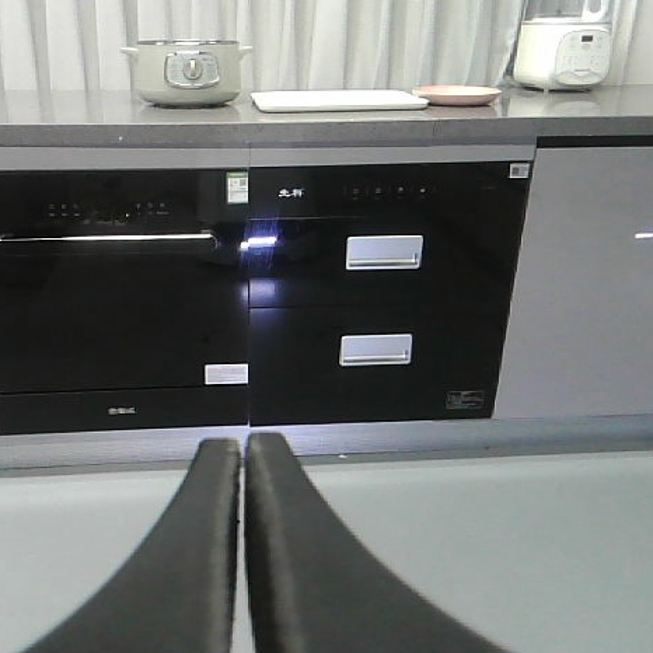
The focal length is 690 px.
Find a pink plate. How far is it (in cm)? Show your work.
Location: (458, 94)
Endpoints: (413, 94), (497, 97)
Size in the image = sqrt((497 - 413)**2 + (97 - 94)**2) = 84 px
True size ~ 18.3 cm
Depth = focal length * true size / size in the image = 690 * 18.3 / 84 = 150.3 cm
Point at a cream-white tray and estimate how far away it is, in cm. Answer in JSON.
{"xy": [339, 98], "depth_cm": 162.4}
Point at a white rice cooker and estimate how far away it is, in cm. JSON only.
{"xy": [561, 48], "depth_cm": 174.0}
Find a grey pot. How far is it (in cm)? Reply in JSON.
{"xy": [185, 72], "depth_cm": 148.9}
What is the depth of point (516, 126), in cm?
139.2
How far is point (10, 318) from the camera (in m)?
1.495
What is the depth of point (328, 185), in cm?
142.9
